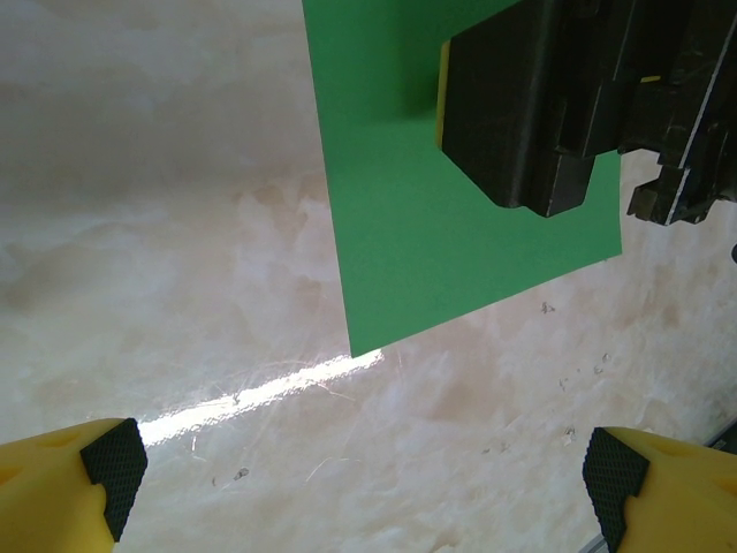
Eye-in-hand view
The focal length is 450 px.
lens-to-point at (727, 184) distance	13.3 cm
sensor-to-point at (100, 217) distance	12.9 cm
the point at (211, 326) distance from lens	15.2 cm
